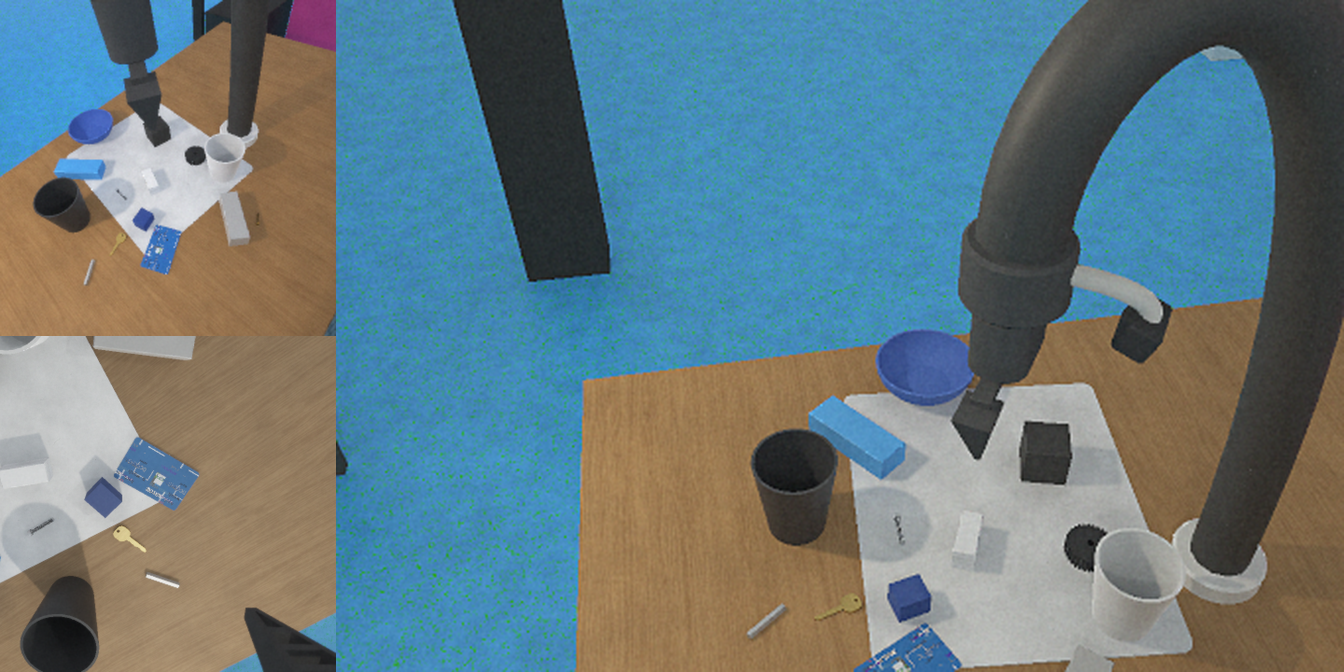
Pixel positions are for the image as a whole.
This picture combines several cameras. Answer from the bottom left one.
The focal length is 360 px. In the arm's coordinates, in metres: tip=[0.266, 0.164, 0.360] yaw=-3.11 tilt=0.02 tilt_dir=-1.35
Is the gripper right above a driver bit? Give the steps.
Driver bit: pixel (161, 579)
Spot straight below the gripper: (121, 443)
Gap right in the image ≈ 0.055 m
Gap up in the image ≈ -0.173 m
Image right, in the arm's axes = (cos(yaw), sin(yaw)) = (cos(-3.11), sin(-3.11)) = (-1.000, -0.032)
Image up, in the arm's axes = (-sin(yaw), cos(yaw)) = (0.032, -1.000)
Move = gap right · image right + gap up · image up = 0.055 · (-1.000, -0.032) + (-0.173) · (0.032, -1.000) = (-0.061, 0.171) m
Goal = tip + move = (0.266, 0.164) + (-0.061, 0.171) = (0.205, 0.335) m
Length of the move = √((-0.061)² + 0.171²) = 0.182 m
Lined up (within 0.02 m)? 0.182 ≥ 0.02, so no
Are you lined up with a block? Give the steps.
Block: pixel (104, 497)
Spot straight below the gripper: (121, 443)
Gap right in the image ≈ -0.019 m
Gap up in the image ≈ -0.056 m
Image right, in the arm's axes = (cos(yaw), sin(yaw)) = (cos(-3.11), sin(-3.11)) = (-1.000, -0.032)
Image up, in the arm's axes = (-sin(yaw), cos(yaw)) = (0.032, -1.000)
Move = gap right · image right + gap up · image up = -0.019 · (-1.000, -0.032) + (-0.056) · (0.032, -1.000) = (0.017, 0.057) m
Goal = tip + move = (0.266, 0.164) + (0.017, 0.057) = (0.283, 0.221) m
Length of the move = √(0.017² + 0.057²) = 0.059 m
Lined up (within 0.02 m)? 0.059 ≥ 0.02, so no
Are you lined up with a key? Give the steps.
Key: pixel (125, 536)
Spot straight below the gripper: (121, 443)
Gap right in the image ≈ 0.007 m
Gap up in the image ≈ -0.114 m
Image right, in the arm's axes = (cos(yaw), sin(yaw)) = (cos(-3.11), sin(-3.11)) = (-1.000, -0.032)
Image up, in the arm's axes = (-sin(yaw), cos(yaw)) = (0.032, -1.000)
Move = gap right · image right + gap up · image up = 0.007 · (-1.000, -0.032) + (-0.114) · (0.032, -1.000) = (-0.011, 0.114) m
Goal = tip + move = (0.266, 0.164) + (-0.011, 0.114) = (0.255, 0.278) m
Length of the move = √((-0.011)² + 0.114²) = 0.115 m
Lined up (within 0.02 m)? 0.115 ≥ 0.02, so no
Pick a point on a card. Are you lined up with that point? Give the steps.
Card: pixel (156, 474)
Spot straight below the gripper: (121, 443)
Gap right in the image ≈ 0.041 m
Gap up in the image ≈ -0.035 m
Image right, in the arm's axes = (cos(yaw), sin(yaw)) = (cos(-3.11), sin(-3.11)) = (-1.000, -0.032)
Image up, in the arm's axes = (-sin(yaw), cos(yaw)) = (0.032, -1.000)
Move = gap right · image right + gap up · image up = 0.041 · (-1.000, -0.032) + (-0.035) · (0.032, -1.000) = (-0.042, 0.034) m
Goal = tip + move = (0.266, 0.164) + (-0.042, 0.034) = (0.224, 0.198) m
Length of the move = √((-0.042)² + 0.034²) = 0.054 m
Lined up (within 0.02 m)? 0.054 ≥ 0.02, so no
